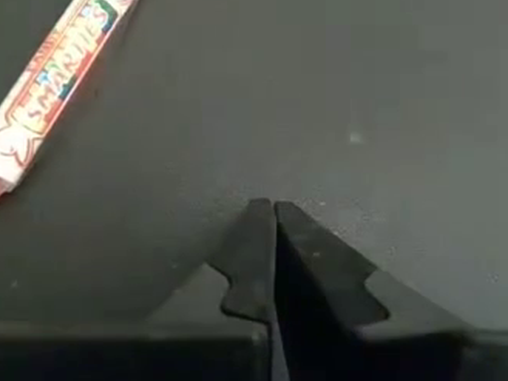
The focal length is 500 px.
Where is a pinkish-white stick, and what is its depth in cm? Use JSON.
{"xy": [50, 68], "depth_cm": 11.6}
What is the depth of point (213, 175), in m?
0.122
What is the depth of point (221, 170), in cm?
12.2
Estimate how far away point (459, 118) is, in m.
0.132
